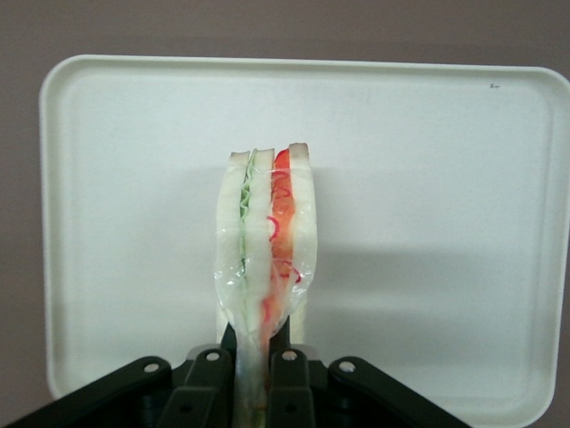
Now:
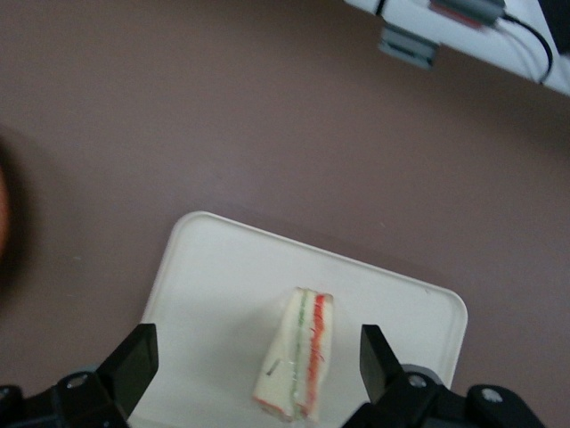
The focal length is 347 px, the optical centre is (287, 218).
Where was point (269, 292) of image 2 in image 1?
[223, 157]
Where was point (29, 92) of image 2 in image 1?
out of view
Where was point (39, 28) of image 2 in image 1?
out of view
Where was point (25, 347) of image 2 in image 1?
out of view
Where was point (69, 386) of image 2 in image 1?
on the gripper
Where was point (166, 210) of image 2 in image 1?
[25, 72]
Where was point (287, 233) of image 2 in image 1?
[224, 52]
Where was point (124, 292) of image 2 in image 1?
[9, 213]
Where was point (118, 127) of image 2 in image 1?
out of view
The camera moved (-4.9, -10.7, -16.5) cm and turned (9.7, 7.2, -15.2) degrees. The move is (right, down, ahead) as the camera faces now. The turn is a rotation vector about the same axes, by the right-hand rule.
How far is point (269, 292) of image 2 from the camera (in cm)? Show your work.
In image 1: (223, 157)
Lens distortion: small
With the camera's turn undone = (223, 157) rotated by (-9.7, -7.2, 15.2) degrees = (190, 194)
Shift in y = 194 - 292 = -98 px
Pixels from centre = 194 - 218 = -24 px
Depth = (focal length · move down - pixels from centre · move ahead) / shift = (347 · (-10.7) - (-24) · (-16.5)) / (-98) = (-3712.9 - 396) / (-98) = -4108.9 / (-98) = 41.9 cm
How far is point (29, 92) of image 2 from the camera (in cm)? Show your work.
In image 1: out of view, so can't triangulate
Depth ≈ 40.4 cm
